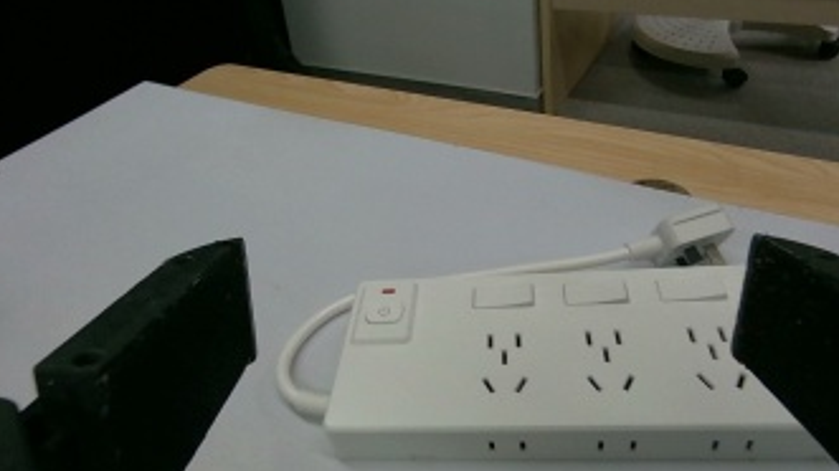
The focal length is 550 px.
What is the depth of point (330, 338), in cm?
29.5
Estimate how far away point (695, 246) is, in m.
0.281
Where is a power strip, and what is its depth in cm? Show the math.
Location: (541, 365)
Endpoints: (575, 274), (575, 457)
Size in the image = 457 − 274 = 183 px
True size ≈ 8.5 cm
Distance from the camera = focal length × true size / size in the image = 550 × 8.5 / 183 = 25.5 cm
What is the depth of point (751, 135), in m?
1.412
